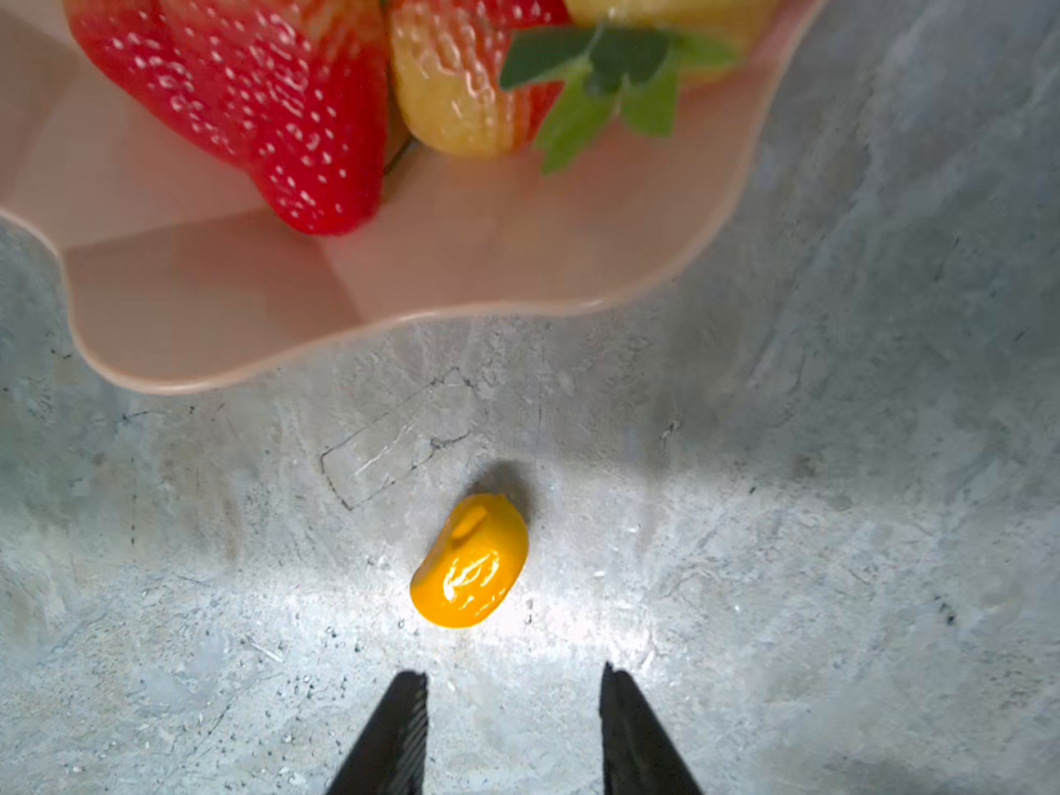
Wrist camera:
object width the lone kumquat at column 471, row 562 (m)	0.024
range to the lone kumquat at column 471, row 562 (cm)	14.8
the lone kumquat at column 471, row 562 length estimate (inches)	1.5
